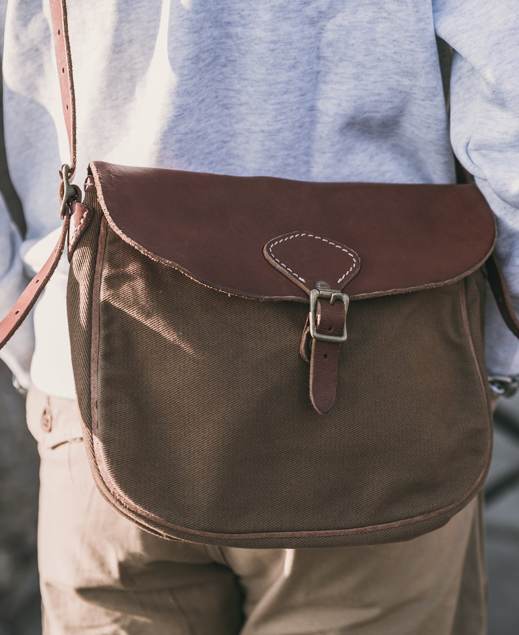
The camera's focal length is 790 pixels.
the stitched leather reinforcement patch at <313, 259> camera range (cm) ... 61
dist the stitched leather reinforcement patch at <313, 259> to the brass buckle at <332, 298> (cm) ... 4
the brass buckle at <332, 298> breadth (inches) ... 1
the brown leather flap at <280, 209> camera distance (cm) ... 63
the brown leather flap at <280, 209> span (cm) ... 31
